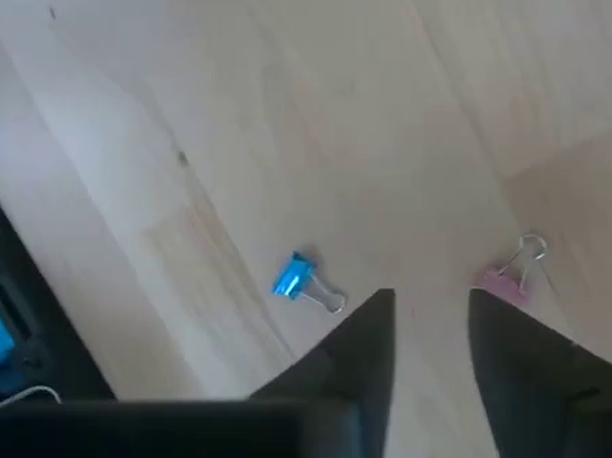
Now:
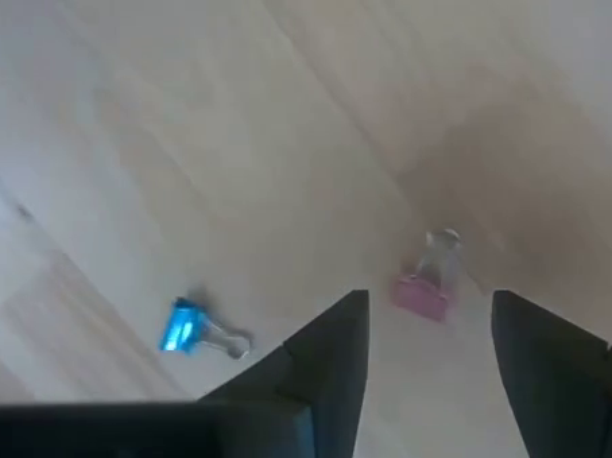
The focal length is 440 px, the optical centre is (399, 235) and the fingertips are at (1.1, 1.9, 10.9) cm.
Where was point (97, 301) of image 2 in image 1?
[225, 242]
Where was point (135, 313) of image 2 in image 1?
[255, 258]
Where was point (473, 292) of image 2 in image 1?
[548, 294]
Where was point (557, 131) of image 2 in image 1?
out of view
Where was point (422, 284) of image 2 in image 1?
[505, 280]
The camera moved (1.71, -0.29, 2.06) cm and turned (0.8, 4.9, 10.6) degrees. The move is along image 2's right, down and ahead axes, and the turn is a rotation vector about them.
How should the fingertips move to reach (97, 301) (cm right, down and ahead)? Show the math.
Same point in image 1: (225, 242)
Lens distortion: small
Corrected for the turn = (225, 242) rotated by (-0.8, -4.9, -10.6) degrees = (185, 285)
Disparity in x = 185 − 97 = 88 px
Pixels from centre = 185 − 399 = -214 px
Depth = (focal length × move right − pixels from centre × move ahead) ÷ disparity = (440 × 1.71 − (-214) × 2.06) ÷ 88 = (752.4 − (-440.84)) ÷ 88 = 1193.24 ÷ 88 = 13.6 cm
Right of the camera = (x − centre x) × depth ÷ focal length = (97 − 399) × 13.6 ÷ 440 = -9.3 cm
Down from the camera = (y − centre y) × depth ÷ focal length = (301 − 235) × 13.6 ÷ 440 = 2.0 cm
From the fingertips = (right, down, depth) − fingertips = (-9.3, 2.0, 13.6) − (1.1, 1.9, 10.9) = (-10.4, 0.1, 2.7) cm
Between the fingers? no
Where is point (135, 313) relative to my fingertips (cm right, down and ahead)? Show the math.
Same point in image 1: (255, 258)
Lens distortion: small
Corrected for the turn = (255, 258) rotated by (-0.8, -4.9, -10.6) degrees = (220, 295)
Disparity in x = 220 − 135 = 85 px
Pixels from centre = 220 − 399 = -179 px
Depth = (focal length × move right − pixels from centre × move ahead) ÷ disparity = (440 × 1.71 − (-179) × 2.06) ÷ 85 = (752.4 − (-368.74)) ÷ 85 = 1121.14 ÷ 85 = 13.2 cm
Right of the camera = (x − centre x) × depth ÷ focal length = (135 − 399) × 13.2 ÷ 440 = -7.9 cm
Down from the camera = (y − centre y) × depth ÷ focal length = (313 − 235) × 13.2 ÷ 440 = 2.3 cm
From the fingertips = (right, down, depth) − fingertips = (-7.9, 2.3, 13.2) − (1.1, 1.9, 10.9) = (-9.0, 0.4, 2.3) cm
Between the fingers? no
